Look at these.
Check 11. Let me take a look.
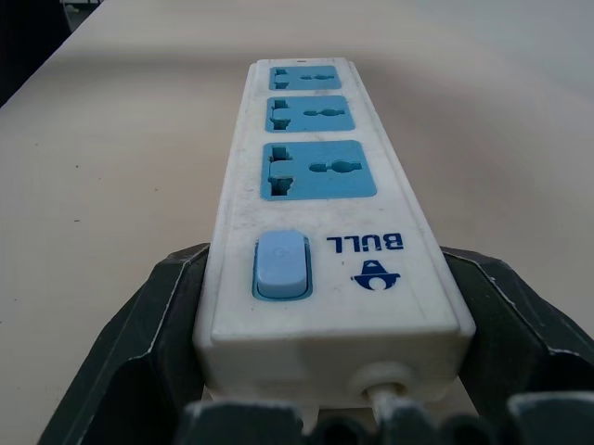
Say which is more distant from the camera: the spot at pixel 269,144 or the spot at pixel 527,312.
the spot at pixel 269,144
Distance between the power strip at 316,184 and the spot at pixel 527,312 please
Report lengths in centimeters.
approximately 5.8 cm
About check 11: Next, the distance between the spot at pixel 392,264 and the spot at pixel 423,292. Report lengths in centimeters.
approximately 0.9 cm
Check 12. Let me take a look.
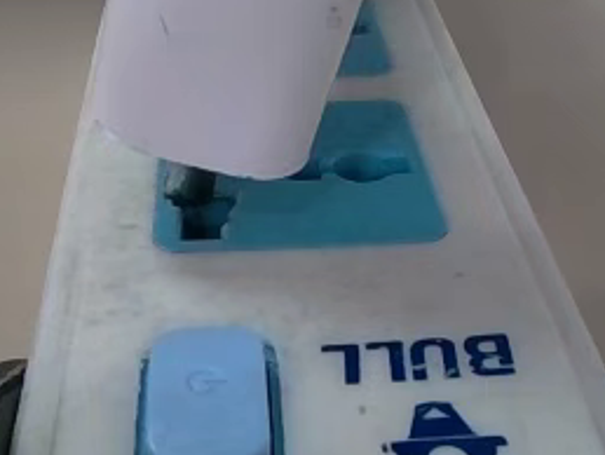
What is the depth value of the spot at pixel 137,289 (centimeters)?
approximately 9.1 cm
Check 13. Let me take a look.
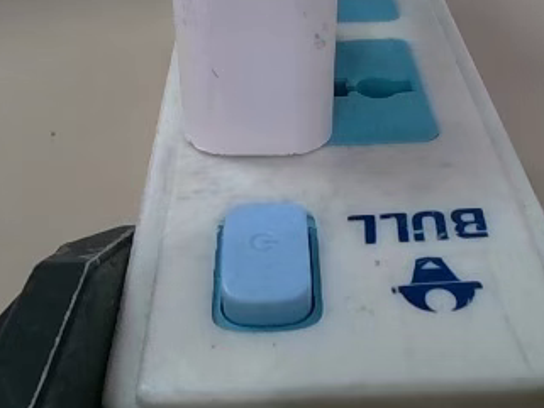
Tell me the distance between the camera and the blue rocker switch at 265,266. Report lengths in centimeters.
approximately 7.5 cm
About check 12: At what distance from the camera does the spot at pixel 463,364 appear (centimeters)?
approximately 8.3 cm
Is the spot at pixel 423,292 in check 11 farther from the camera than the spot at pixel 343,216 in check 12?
no
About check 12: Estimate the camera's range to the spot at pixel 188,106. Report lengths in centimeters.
approximately 8.6 cm
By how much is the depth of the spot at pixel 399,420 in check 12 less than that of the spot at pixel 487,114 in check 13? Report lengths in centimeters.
2.4 cm
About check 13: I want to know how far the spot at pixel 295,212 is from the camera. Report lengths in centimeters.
approximately 8.2 cm
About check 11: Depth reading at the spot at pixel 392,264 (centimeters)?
approximately 7.7 cm
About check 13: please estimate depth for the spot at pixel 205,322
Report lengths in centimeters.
approximately 7.4 cm
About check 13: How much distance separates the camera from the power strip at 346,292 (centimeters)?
approximately 7.7 cm
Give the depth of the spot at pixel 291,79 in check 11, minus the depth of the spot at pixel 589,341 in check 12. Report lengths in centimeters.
7.7 cm
